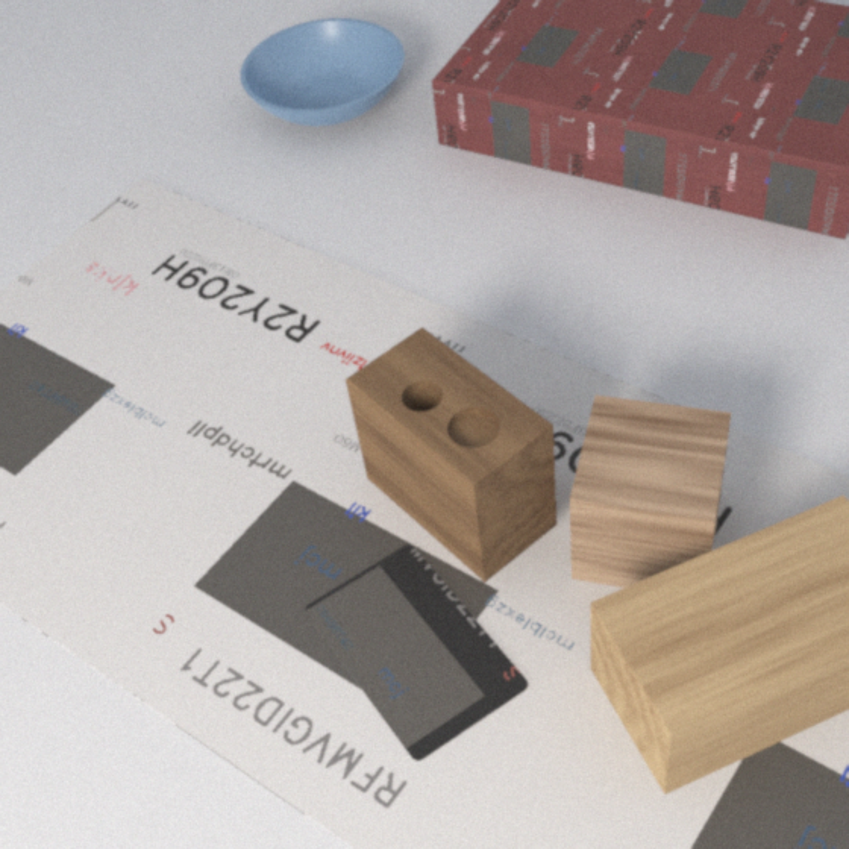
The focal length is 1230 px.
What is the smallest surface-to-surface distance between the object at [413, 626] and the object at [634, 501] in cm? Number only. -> 4
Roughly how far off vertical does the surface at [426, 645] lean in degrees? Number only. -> 90
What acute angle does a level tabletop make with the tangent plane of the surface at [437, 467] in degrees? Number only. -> 90
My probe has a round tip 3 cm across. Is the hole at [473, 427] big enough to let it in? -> no
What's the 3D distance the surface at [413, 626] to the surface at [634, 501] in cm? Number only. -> 11
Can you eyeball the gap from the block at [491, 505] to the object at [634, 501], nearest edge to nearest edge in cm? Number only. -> 1
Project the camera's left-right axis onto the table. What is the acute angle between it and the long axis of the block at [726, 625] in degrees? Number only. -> 23
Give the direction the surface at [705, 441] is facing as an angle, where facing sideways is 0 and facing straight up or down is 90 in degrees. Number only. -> 90
